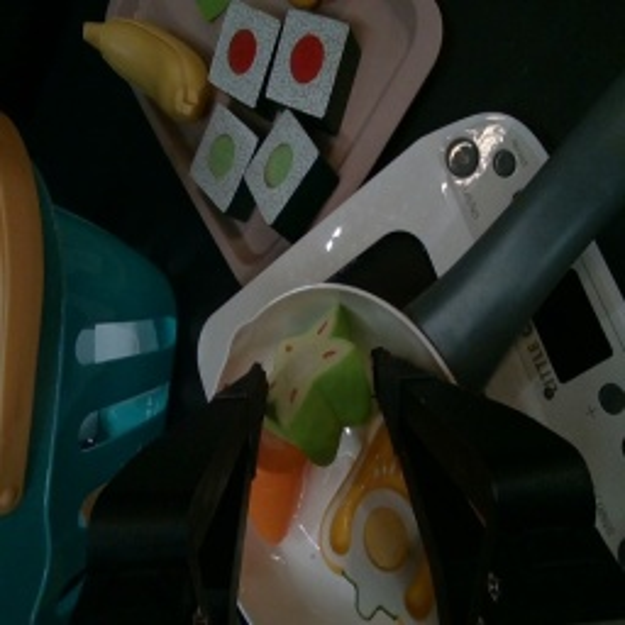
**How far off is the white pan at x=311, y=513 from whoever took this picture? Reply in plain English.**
It's roughly 169 millimeters from the lens.

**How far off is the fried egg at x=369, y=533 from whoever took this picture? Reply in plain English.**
It's roughly 136 millimeters from the lens.

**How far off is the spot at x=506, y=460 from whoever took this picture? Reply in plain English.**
It's roughly 74 millimeters from the lens.

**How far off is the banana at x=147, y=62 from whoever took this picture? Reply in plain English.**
It's roughly 225 millimeters from the lens.

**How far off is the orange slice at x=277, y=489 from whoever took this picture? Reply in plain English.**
It's roughly 156 millimeters from the lens.

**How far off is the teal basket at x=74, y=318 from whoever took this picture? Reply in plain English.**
It's roughly 164 millimeters from the lens.

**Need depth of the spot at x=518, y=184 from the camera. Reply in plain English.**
143 millimeters.

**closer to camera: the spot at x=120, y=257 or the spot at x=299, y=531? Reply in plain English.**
That would be the spot at x=299, y=531.

